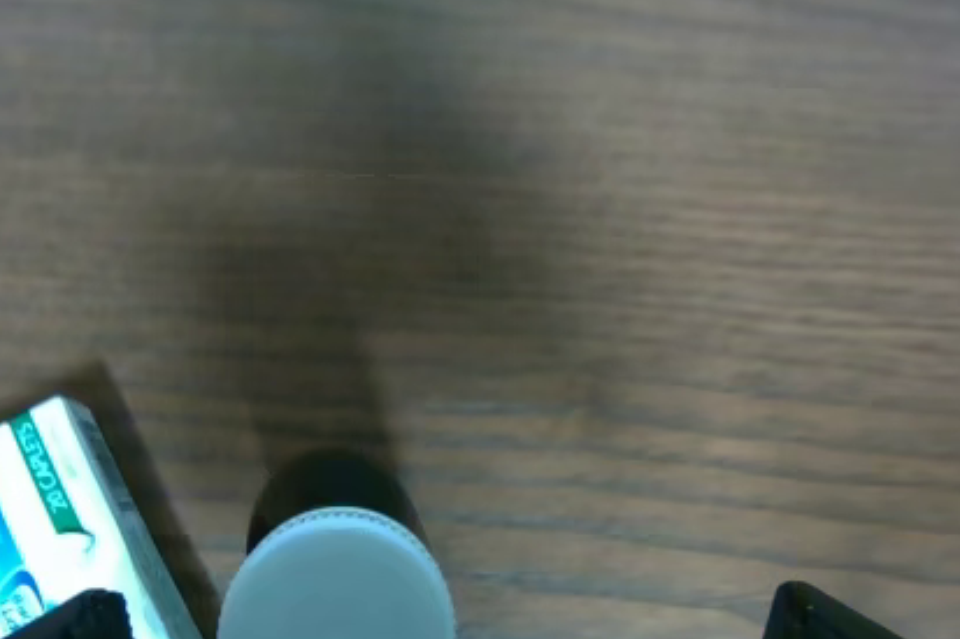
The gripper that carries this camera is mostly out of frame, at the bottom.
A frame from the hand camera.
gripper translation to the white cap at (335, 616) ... left 1.0 centimeters / up 0.5 centimeters / back 0.4 centimeters
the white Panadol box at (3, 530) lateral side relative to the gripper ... left
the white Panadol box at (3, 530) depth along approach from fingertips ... 6.2 centimeters
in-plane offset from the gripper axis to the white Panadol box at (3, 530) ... left 9.4 centimeters / down 3.5 centimeters
